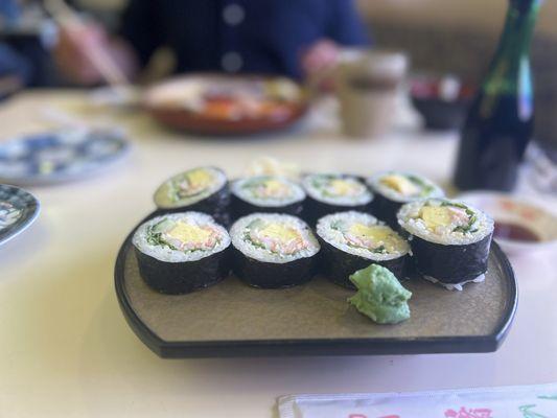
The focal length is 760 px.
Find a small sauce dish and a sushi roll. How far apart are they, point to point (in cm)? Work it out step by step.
Small sauce dish: at (517, 222), depth ≈ 59.5 cm
Sushi roll: at (182, 252), depth ≈ 48.4 cm
Offset across the image ≈ 25.1 cm
Depth offset = 59.5 − 48.4 = 11.1 cm
Straight-line distance = √(offset across the image² + depth offset²) = √(25.1² + 11.1²) = 27.4 cm
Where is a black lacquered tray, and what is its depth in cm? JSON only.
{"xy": [315, 317], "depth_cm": 45.9}
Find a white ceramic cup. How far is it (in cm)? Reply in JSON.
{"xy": [369, 90], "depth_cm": 75.7}
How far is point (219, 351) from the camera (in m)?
0.439
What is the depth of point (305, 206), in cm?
56.2
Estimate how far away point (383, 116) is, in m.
0.779
